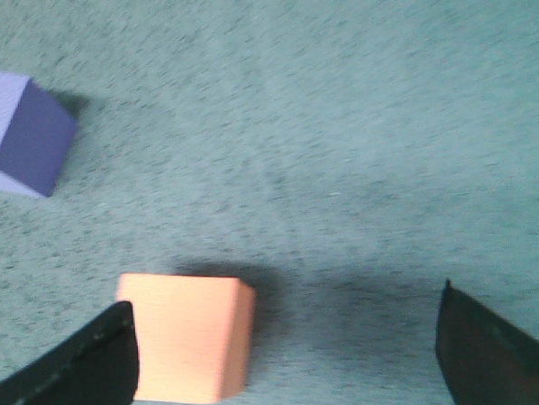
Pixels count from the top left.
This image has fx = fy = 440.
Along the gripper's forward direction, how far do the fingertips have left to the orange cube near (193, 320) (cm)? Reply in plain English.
Only counting the approach direction, the orange cube near (193, 320) is forward of the fingertip plane by 8.8 cm.
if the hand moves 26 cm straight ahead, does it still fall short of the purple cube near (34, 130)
No.
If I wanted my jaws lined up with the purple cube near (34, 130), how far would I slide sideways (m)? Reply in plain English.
The left-right offset of the purple cube near (34, 130) with respect to the end effector is 0.157 m to the left.
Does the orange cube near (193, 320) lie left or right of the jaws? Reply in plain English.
In this image, the orange cube near (193, 320) sits on the gripper's left.
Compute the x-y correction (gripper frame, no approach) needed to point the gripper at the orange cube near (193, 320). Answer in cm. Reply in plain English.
The in-plane displacement from the gripper axis to the orange cube near (193, 320) amounts to 4.6 cm to the left and 6.0 cm down.
